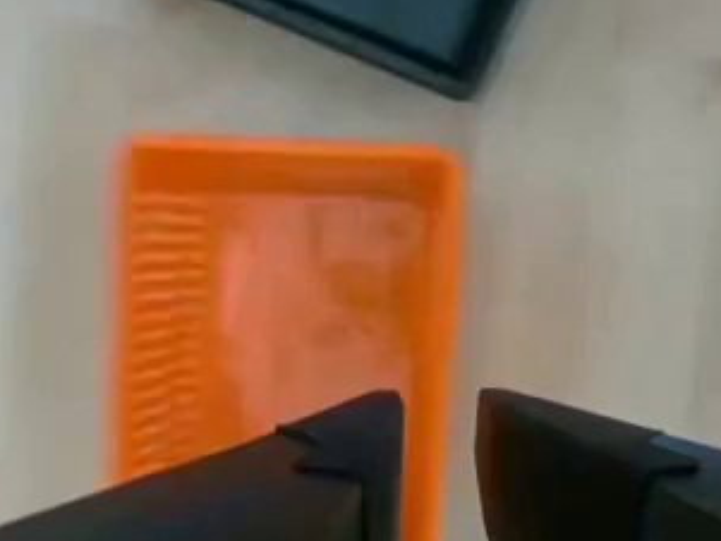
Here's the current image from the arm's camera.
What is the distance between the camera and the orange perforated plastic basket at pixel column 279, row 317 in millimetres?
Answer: around 316 mm
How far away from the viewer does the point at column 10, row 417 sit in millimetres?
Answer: around 344 mm
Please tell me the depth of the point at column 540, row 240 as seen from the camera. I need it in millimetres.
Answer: around 309 mm
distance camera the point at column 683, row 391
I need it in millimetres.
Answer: around 307 mm
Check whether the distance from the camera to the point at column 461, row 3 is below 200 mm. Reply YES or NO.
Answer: NO
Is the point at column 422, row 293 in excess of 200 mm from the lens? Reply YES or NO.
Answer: YES
